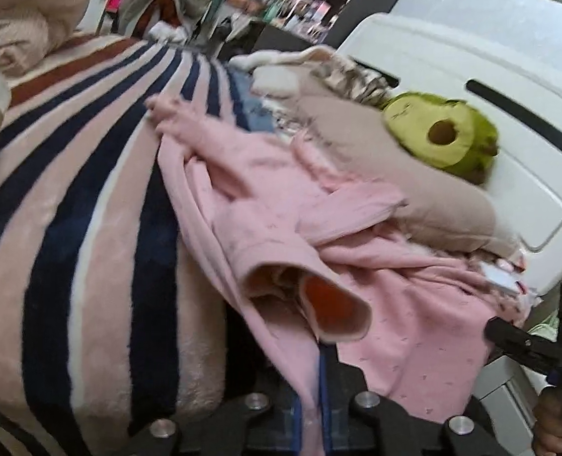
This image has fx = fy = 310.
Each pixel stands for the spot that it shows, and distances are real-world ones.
Question: Give me the direct distance from pixel (406, 423) to pixel (509, 429). A rough figure will do.
Answer: Approximately 54 cm

Question: How far away from the viewer does pixel (324, 5) sit? A rough figure will do.
Answer: Approximately 179 cm

Question: Pixel (531, 249) from pixel (75, 162), distance? A rough figure will do.
Answer: Approximately 87 cm

Question: For this image, determine the depth of pixel (531, 249). A rough figure will do.
Answer: Approximately 56 cm

Question: what depth is pixel (75, 162) at
A rough figure will do.
Answer: Approximately 25 cm

Question: Looking at this photo, what's the depth of pixel (512, 162)? A rough figure will do.
Answer: Approximately 64 cm

Question: Give the depth of pixel (58, 302) relative to the camera. A rough figure will do.
Answer: Approximately 15 cm

